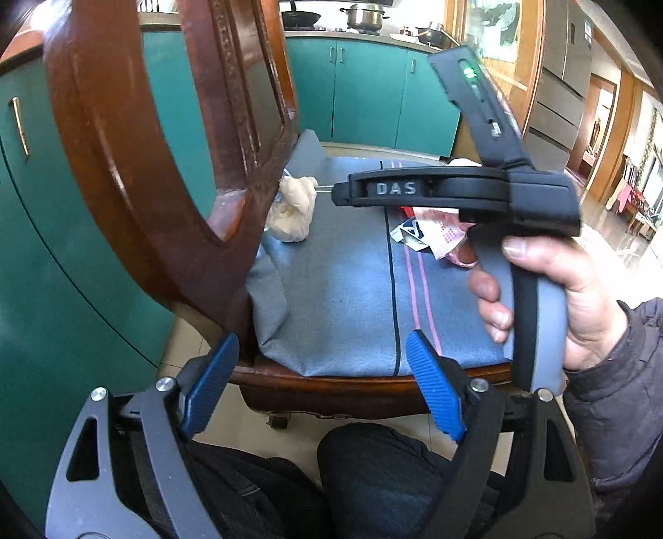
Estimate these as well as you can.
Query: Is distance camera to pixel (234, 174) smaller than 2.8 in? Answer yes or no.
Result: no
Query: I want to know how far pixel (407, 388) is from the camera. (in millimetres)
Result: About 181 mm from the camera.
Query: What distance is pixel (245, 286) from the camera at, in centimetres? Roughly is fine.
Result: Maybe 18 cm.
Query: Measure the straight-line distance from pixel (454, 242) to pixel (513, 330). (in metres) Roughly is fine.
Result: Estimated: 0.13 m.
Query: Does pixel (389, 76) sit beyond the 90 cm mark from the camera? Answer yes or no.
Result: yes
